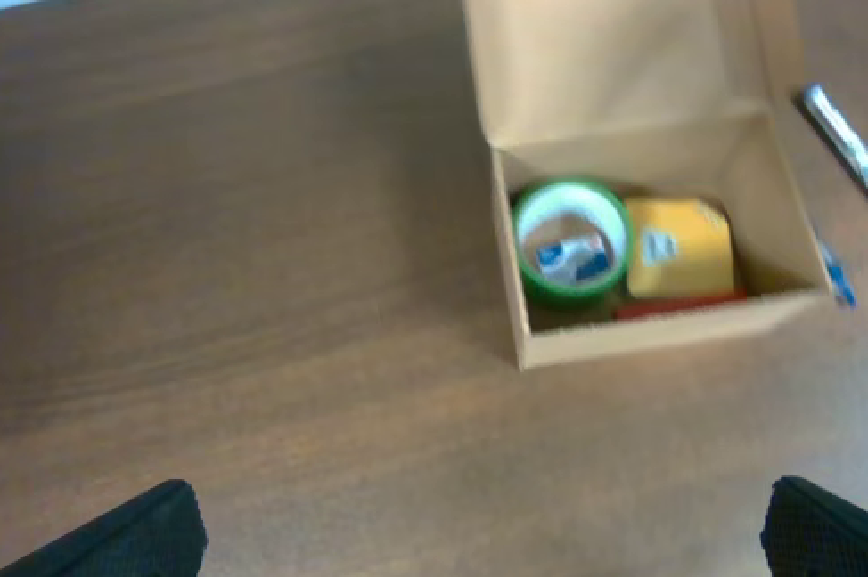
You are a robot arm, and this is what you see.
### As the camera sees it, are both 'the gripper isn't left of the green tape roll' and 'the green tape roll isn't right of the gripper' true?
No

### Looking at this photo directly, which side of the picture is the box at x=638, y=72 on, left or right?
Right

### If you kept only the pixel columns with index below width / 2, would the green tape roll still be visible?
No

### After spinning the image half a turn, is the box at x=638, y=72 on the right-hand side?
No

